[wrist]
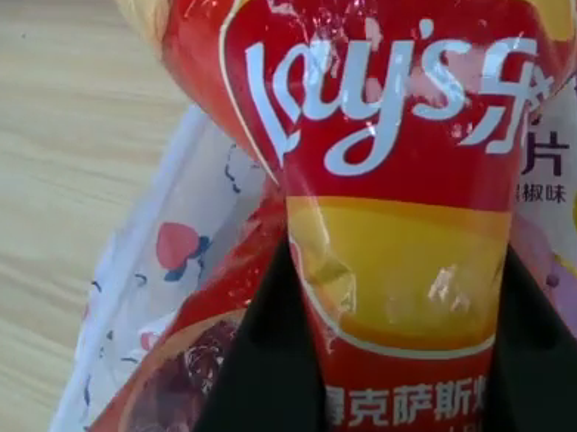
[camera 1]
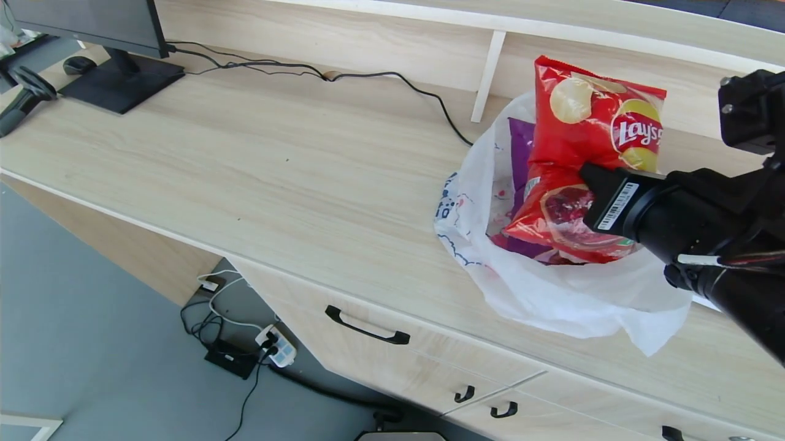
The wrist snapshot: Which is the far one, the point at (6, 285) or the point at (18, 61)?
Out of the point at (6, 285) and the point at (18, 61), the one further from the camera is the point at (18, 61).
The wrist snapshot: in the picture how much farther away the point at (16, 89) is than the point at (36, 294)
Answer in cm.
Behind the point at (36, 294), at a greater camera distance, sits the point at (16, 89), by 12.4 cm.
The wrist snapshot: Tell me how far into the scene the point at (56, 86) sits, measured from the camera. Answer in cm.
By my estimate, the point at (56, 86) is 43.6 cm from the camera.
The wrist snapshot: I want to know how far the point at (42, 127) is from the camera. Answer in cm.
The point at (42, 127) is at a depth of 41.2 cm.
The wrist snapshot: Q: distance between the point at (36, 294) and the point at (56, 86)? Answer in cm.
As the crow flies, the point at (36, 294) to the point at (56, 86) is 19.7 cm.
